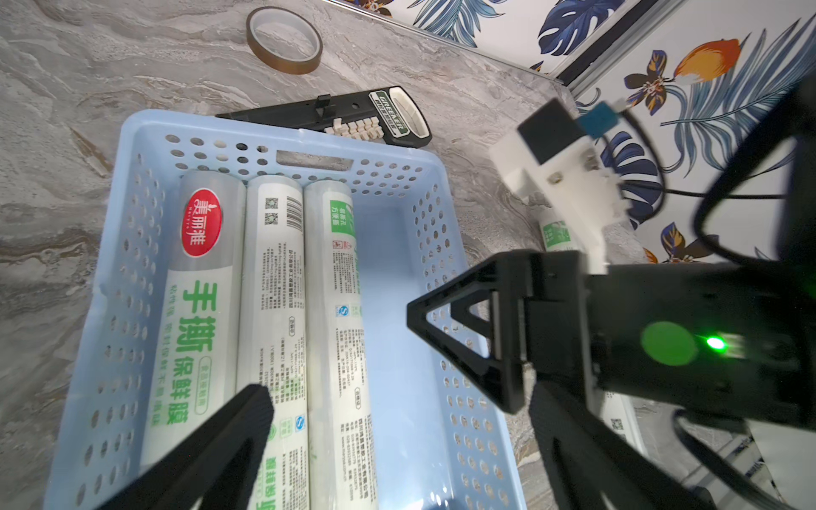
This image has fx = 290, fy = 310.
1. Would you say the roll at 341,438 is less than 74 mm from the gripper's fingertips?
no
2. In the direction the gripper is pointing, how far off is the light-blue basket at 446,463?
9.0 cm
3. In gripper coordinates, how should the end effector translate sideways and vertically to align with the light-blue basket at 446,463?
right: 4.1 cm and down: 20.8 cm
